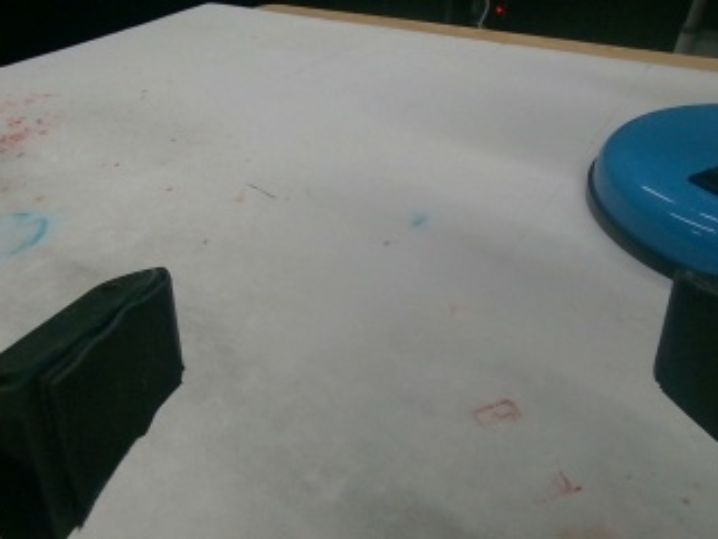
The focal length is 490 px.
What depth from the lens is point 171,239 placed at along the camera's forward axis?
23.5 cm

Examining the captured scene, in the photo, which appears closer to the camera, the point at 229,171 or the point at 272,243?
the point at 272,243

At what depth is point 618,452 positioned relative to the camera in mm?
137

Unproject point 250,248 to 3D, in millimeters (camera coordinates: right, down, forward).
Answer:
(-49, -10, 225)

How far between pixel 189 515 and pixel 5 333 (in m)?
0.12

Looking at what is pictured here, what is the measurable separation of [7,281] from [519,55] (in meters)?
0.39

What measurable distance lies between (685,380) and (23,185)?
12.96 inches

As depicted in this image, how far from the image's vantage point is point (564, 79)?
0.36m

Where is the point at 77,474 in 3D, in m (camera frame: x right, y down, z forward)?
(-0.035, 0.026, 0.062)

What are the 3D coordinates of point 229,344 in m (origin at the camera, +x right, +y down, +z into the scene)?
(-0.047, 0.028, 0.181)

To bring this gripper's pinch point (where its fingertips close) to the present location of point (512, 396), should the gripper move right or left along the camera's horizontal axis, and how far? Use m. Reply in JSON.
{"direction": "right", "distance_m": 0.036}

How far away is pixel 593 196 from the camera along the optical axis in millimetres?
234

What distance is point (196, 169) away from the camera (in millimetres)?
286

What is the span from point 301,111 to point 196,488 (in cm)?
26.5

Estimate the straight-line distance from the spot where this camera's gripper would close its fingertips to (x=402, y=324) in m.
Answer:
0.07

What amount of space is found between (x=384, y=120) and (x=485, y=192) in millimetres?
106

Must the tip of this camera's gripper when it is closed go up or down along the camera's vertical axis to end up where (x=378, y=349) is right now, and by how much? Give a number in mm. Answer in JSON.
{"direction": "down", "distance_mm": 22}

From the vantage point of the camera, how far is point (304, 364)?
0.560ft

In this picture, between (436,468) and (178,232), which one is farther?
(178,232)

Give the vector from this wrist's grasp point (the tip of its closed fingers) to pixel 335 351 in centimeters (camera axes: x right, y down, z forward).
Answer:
(-2.1, 2.3, 6.2)

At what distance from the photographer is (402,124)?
12.36 inches

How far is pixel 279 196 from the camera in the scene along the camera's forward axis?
25.7cm

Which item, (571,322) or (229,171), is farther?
(229,171)

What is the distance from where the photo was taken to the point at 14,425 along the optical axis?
56mm

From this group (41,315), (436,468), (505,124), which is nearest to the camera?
(436,468)

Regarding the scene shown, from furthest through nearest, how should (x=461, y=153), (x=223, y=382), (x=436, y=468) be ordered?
1. (x=461, y=153)
2. (x=223, y=382)
3. (x=436, y=468)
